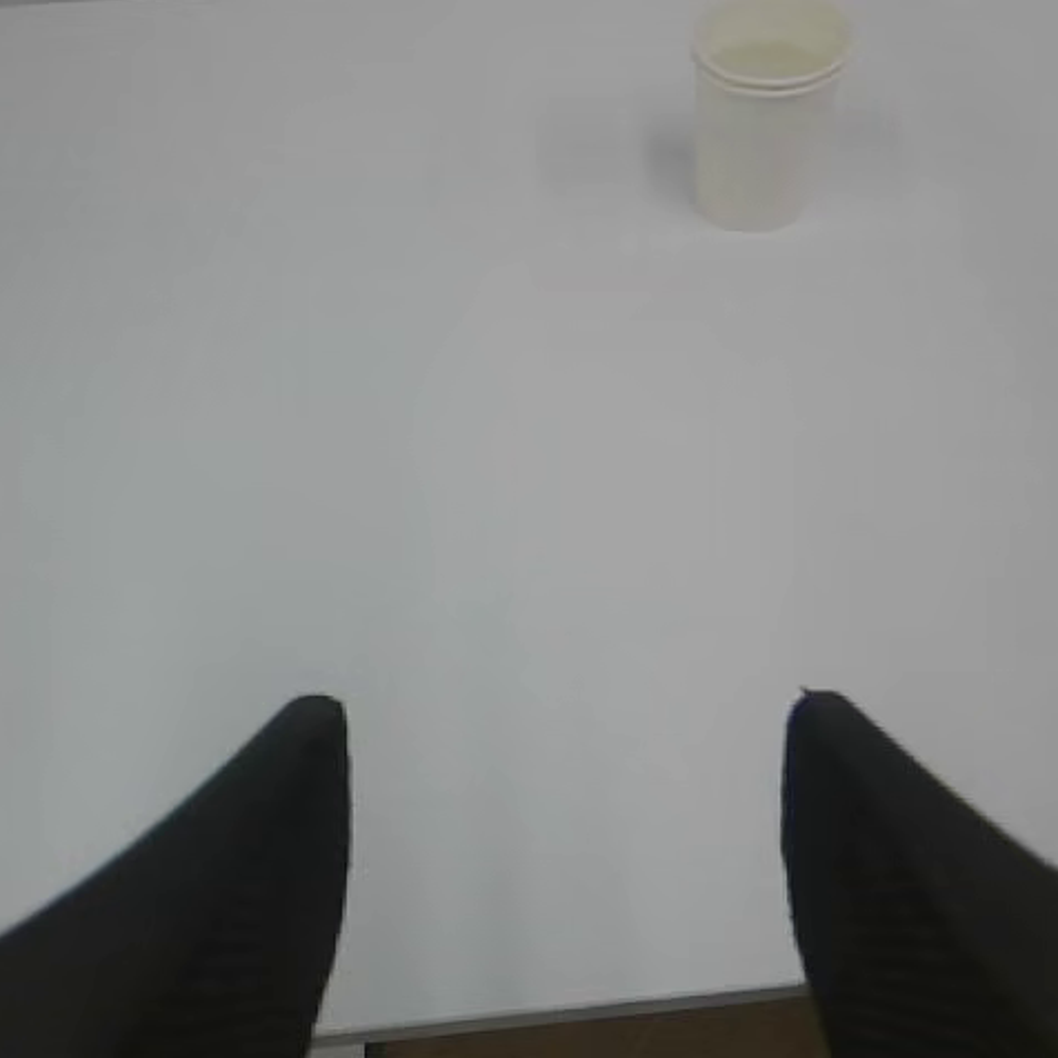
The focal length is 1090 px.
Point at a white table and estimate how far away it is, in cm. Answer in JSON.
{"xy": [505, 501], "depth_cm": 37.5}
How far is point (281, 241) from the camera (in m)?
0.464
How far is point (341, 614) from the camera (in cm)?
35.1
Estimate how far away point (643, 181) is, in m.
0.476
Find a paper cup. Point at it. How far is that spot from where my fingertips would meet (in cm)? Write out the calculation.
Where the fingertips would meet: at (567, 776), depth ≈ 12.0 cm
Paper cup: at (770, 107), depth ≈ 40.0 cm
Ahead = object depth - fingertip depth = 40.0 - 12.0 = 28.0 cm
Right of the fingertips ≈ 7.9 cm
Down from the fingertips ≈ -17.0 cm
Distance = sqrt(ahead^2 + right^2 + down^2) = sqrt(28.0^2 + 7.9^2 + (-17.0)^2) = 33.7 cm
